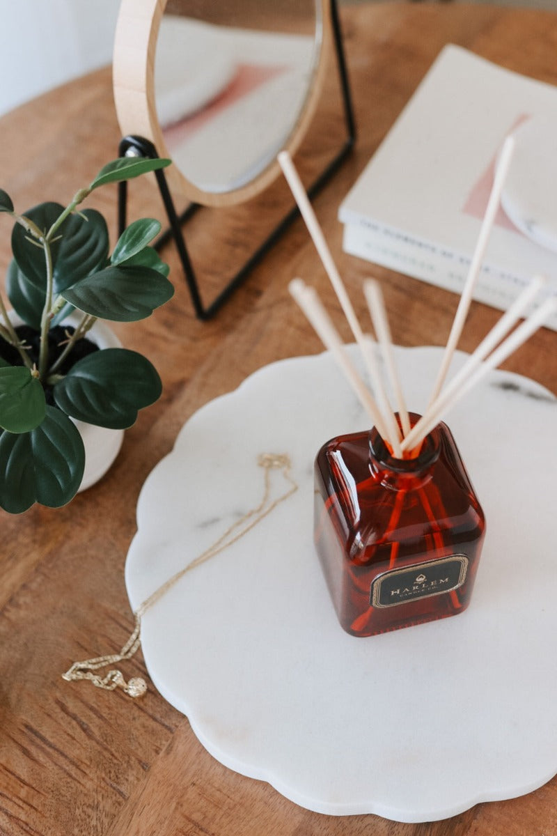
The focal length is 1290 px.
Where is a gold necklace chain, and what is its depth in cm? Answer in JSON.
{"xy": [205, 555], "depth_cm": 66.4}
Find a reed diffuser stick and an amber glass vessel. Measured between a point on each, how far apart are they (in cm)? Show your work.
Reed diffuser stick: at (474, 264), depth ≈ 53.1 cm
Amber glass vessel: at (395, 531), depth ≈ 57.6 cm
Gap across the image ≈ 11.7 cm
Depth gap = 57.6 - 53.1 = 4.5 cm
Straight-line distance = √(gap across the image² + depth gap²) = √(11.7² + 4.5²) = 12.5 cm
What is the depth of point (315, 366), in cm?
73.1
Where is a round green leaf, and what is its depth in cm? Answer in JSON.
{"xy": [120, 293], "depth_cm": 59.4}
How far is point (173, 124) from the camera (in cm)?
70.4
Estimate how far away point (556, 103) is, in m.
0.814
